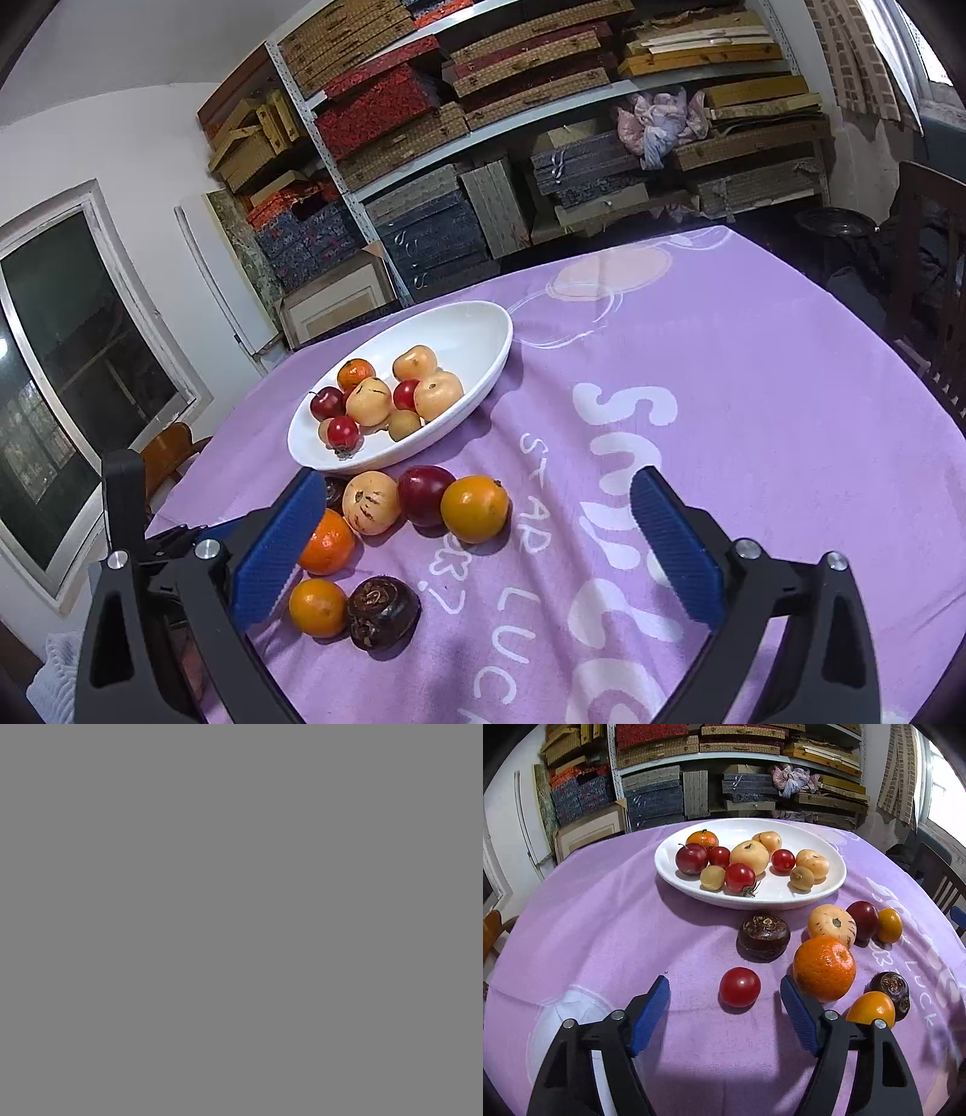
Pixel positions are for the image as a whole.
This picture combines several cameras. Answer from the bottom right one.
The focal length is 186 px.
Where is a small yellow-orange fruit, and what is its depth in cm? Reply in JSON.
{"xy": [870, 1008], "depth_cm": 8.3}
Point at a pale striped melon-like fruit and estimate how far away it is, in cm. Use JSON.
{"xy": [832, 926], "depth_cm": 13.5}
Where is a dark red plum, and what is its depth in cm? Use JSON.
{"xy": [862, 921], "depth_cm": 14.0}
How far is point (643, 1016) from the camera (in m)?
0.073
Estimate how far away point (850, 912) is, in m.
0.152
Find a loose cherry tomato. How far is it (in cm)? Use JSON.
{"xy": [739, 986], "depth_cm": 11.3}
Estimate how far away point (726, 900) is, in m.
0.149
